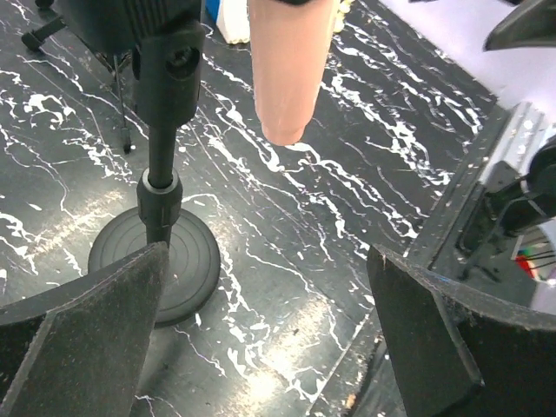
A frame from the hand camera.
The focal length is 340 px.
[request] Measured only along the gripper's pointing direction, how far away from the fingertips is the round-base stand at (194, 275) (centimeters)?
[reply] around 6.2 cm
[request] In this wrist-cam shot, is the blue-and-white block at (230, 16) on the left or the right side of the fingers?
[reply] left
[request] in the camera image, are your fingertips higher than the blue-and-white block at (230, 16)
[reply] no
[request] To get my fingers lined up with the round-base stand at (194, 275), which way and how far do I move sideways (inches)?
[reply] left: 2.5 in
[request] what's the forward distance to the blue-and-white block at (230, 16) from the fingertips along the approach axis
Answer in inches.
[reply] around 15.2 in
